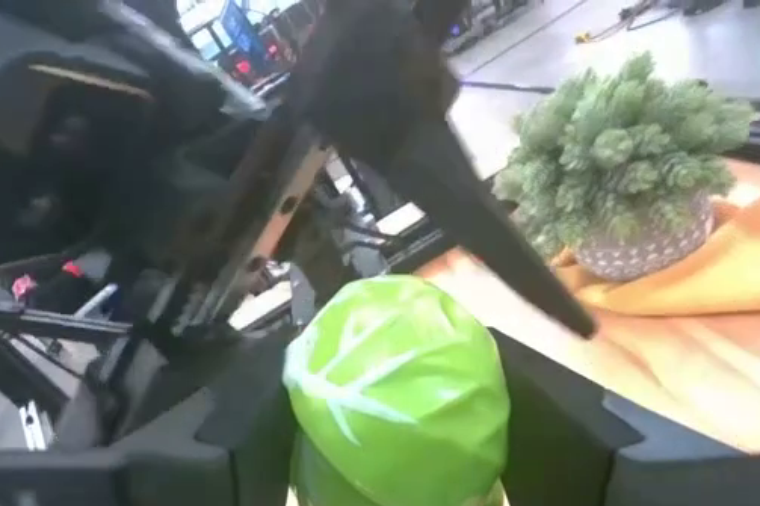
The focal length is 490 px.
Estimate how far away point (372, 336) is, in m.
0.086
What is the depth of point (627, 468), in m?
0.060
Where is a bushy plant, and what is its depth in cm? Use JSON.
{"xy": [614, 160], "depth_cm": 27.7}
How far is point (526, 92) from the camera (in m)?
3.415
